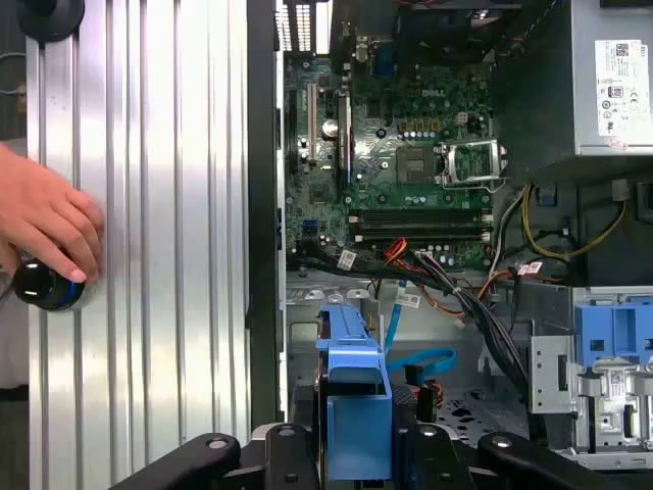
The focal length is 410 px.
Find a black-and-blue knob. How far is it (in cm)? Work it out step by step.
Position in the image: (47, 285)
Edge pixels: (38, 306), (55, 272)
Apparent span = √((55 - 38)² + (306 - 272)²) = 38 px
True span ≈ 4.1 cm
Depth = focal length × true span / apparent span = 410 × 4.1 / 38 = 44.2 cm
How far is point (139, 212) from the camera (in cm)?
47.2
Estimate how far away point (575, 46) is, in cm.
32.4
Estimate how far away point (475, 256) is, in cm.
45.9
